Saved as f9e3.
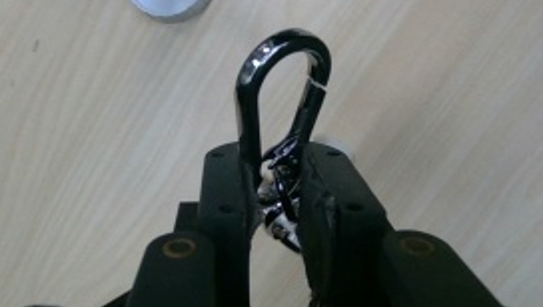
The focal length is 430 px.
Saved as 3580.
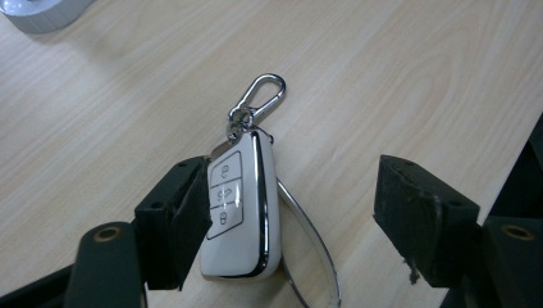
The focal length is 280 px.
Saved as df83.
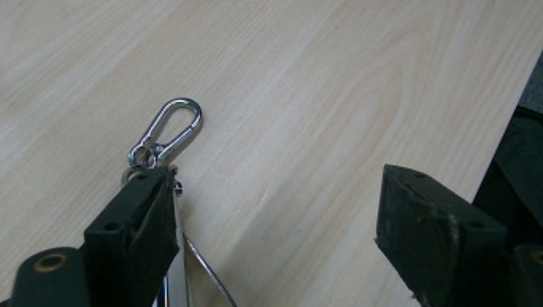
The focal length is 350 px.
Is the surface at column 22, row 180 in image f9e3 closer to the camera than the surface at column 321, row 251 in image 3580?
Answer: No
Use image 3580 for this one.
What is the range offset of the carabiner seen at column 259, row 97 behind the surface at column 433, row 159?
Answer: 2.3 cm
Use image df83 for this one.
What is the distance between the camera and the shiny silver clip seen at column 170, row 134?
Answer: 17.2 cm
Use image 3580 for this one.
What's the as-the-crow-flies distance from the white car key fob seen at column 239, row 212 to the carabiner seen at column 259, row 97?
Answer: 8.3 cm
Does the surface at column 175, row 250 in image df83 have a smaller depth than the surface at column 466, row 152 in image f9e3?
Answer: Yes
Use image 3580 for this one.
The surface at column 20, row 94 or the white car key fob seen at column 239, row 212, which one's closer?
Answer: The white car key fob seen at column 239, row 212
